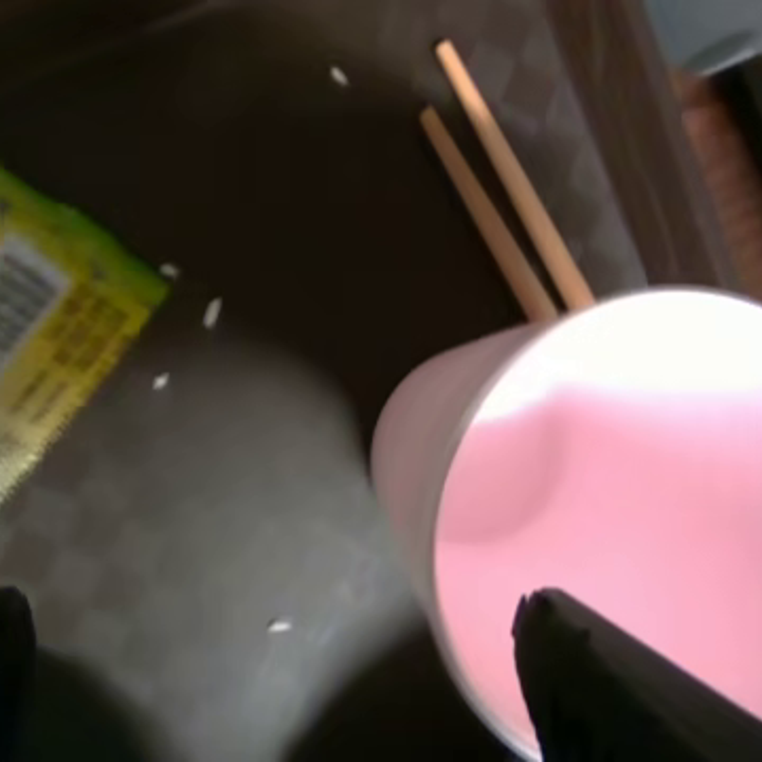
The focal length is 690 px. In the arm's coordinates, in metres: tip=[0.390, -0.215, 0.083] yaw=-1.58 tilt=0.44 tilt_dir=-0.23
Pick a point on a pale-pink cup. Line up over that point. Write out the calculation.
Pale-pink cup: at (701, 454)
Spot straight below the gripper: (242, 501)
Offset right in the image: about 0.084 m
Offset up in the image: about 0.020 m
Image right, in the arm's axes = (cos(yaw), sin(yaw)) = (cos(-1.58), sin(-1.58)) = (-0.009, -1.000)
Image up, in the arm's axes = (-sin(yaw), cos(yaw)) = (1.000, -0.009)
Move = offset right * image right + offset up * image up = 0.084 * (-0.009, -1.000) + 0.020 * (1.000, -0.009) = (0.019, -0.084) m
Goal = tip + move = (0.390, -0.215) + (0.019, -0.084) = (0.409, -0.299) m
Distance to move = sqrt(0.019^2 + (-0.084)^2) = 0.086 m
Lined up already (within 0.02 m)? 0.086 >= 0.02, so no
